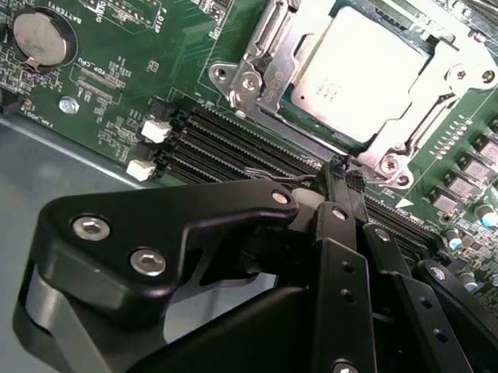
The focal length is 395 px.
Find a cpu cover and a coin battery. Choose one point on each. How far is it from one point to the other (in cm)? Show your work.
Cpu cover: at (274, 42), depth: about 14.9 cm
Coin battery: at (41, 37), depth: about 15.1 cm
Difference in the image plane: about 9.1 cm
Depth difference = 15.1 - 14.9 = 0.2 cm
Straight-line distance = sqrt(difference in the image plane^2 + depth difference^2) = sqrt(9.1^2 + 0.2^2) = 9.1 cm
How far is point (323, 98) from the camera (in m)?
0.158
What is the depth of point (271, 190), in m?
0.113
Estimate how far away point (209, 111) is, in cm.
17.1
